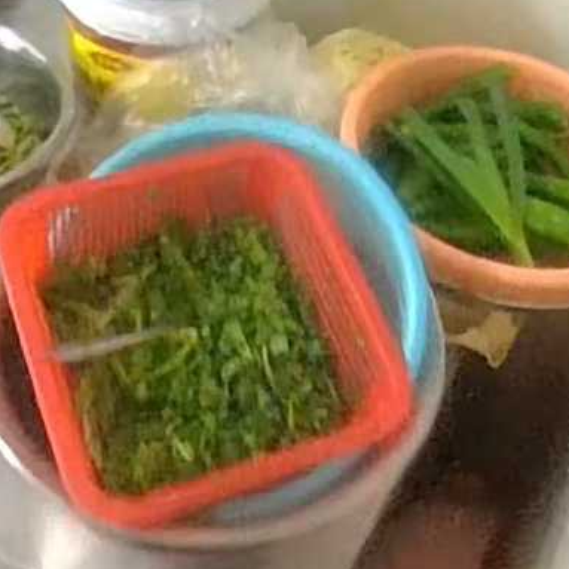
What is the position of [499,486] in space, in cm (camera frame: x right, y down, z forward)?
(22.5, 21.1, 107.1)

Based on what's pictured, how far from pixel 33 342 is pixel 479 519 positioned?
25.20 inches

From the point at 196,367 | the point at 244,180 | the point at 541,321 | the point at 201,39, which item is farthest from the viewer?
the point at 541,321

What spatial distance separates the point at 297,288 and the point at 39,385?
0.637ft

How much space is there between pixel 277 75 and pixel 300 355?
294 mm

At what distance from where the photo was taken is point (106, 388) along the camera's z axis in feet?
2.070

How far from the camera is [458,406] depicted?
42.64 inches

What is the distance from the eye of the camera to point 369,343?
24.67 inches

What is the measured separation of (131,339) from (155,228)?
0.285ft

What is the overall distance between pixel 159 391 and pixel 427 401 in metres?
0.165

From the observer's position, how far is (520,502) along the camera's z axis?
1.066 m

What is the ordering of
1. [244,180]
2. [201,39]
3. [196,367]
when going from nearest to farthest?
[196,367]
[244,180]
[201,39]

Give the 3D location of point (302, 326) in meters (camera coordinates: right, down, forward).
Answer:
(0.011, 0.027, 0.652)

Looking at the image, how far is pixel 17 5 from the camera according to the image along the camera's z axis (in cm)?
118.9

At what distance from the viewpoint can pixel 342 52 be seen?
34.08 inches

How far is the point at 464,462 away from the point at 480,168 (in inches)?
15.53

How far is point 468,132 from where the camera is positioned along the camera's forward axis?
818 mm

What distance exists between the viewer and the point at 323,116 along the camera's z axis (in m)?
0.793

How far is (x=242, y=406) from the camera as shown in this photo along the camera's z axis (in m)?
0.631

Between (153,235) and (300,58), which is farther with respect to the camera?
(300,58)

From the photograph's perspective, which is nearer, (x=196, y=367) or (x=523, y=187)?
(x=196, y=367)

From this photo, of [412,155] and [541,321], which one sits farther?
[541,321]

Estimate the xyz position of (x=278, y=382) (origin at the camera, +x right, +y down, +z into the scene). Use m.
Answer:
(-0.004, 0.062, 0.639)
